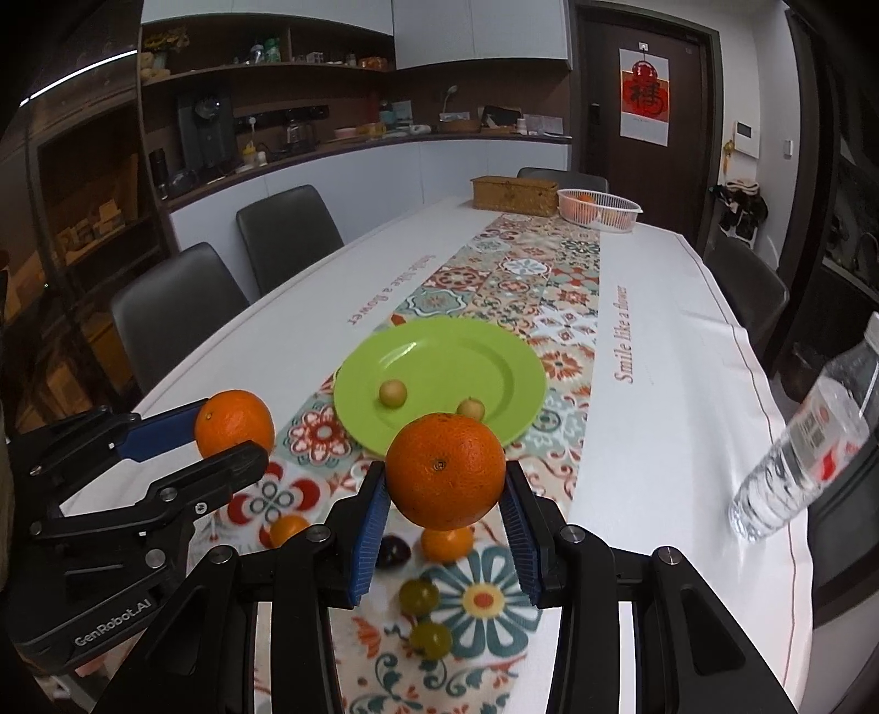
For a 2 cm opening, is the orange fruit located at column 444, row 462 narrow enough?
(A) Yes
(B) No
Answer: B
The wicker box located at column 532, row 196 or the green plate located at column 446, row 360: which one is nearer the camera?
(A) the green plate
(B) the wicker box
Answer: A
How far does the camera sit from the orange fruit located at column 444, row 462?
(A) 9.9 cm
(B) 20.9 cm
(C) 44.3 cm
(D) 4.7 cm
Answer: A
